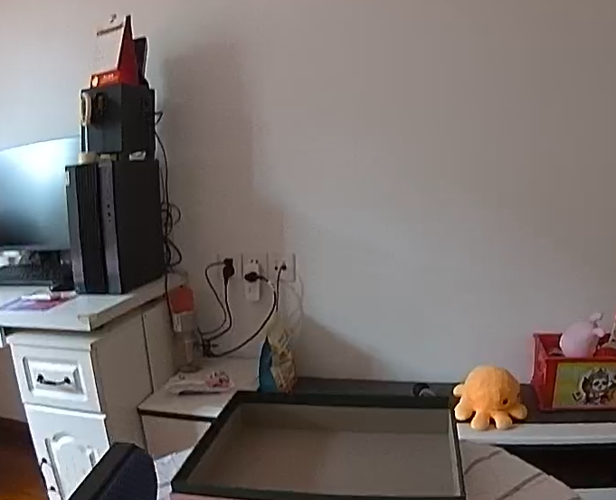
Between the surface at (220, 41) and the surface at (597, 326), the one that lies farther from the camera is the surface at (220, 41).
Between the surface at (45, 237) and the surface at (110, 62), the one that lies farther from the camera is the surface at (45, 237).
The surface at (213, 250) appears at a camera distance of one hundred seventy-seven centimetres.
